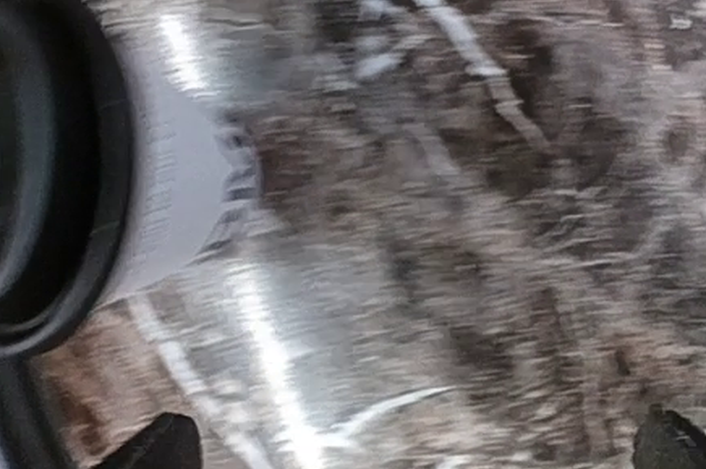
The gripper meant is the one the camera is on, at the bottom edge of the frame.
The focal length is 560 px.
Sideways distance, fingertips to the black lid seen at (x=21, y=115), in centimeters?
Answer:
left 7.3
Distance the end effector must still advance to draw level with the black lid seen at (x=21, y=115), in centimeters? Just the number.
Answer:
1.8
